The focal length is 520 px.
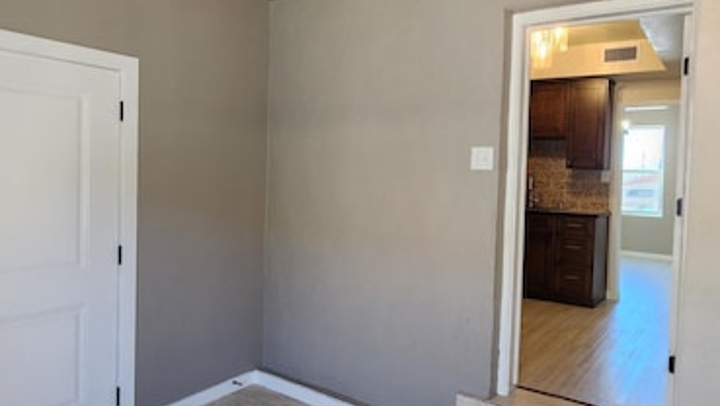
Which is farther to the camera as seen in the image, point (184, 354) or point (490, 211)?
point (184, 354)

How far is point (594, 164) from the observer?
513cm

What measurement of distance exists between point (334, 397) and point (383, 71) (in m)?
2.01

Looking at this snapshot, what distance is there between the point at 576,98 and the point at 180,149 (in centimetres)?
396

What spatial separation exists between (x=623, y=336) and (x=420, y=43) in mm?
2812

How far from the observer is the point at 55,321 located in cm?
271

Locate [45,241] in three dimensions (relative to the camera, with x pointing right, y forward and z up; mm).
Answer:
(-1524, 2646, -184)

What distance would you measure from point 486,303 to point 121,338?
6.53 ft

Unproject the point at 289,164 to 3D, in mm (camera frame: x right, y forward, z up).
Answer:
(-455, 3500, 255)

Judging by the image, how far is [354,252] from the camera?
10.4 feet

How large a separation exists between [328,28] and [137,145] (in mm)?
1312

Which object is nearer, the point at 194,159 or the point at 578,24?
the point at 578,24

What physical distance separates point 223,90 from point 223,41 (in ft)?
0.99

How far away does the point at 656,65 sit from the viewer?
474cm

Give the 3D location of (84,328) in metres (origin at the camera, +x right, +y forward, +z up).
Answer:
(-1.42, 2.82, -0.65)

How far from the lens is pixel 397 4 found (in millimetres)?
2913

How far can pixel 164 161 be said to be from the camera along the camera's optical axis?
10.0ft

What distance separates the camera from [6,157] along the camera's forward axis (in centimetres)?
249

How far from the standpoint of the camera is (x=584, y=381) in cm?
299

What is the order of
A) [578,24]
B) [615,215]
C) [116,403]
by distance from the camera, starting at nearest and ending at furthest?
[578,24], [116,403], [615,215]

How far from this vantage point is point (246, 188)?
351cm

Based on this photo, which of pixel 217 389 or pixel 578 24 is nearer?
pixel 578 24

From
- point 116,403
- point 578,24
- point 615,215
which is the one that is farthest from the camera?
point 615,215
